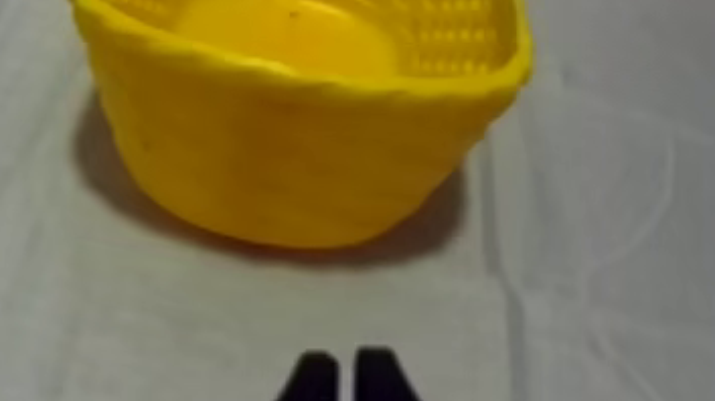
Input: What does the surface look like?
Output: It is a pale, greyish-white cloth with creases.
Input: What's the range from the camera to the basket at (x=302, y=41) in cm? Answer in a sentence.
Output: Judging by eye, the basket at (x=302, y=41) is 44.0 centimetres from the camera.
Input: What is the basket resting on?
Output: a pale cloth
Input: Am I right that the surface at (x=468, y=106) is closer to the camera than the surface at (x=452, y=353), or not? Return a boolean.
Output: true
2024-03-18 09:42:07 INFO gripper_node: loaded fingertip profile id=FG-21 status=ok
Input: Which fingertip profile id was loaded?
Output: FG-21
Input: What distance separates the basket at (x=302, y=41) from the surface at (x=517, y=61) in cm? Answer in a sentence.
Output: The basket at (x=302, y=41) and the surface at (x=517, y=61) sit about 17.9 centimetres from each other.
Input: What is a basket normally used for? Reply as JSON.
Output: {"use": "holding or carrying things"}
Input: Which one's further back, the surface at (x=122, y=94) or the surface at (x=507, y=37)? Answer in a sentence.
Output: Given the surface at (x=122, y=94) and the surface at (x=507, y=37), the farther one from the lens is the surface at (x=507, y=37).
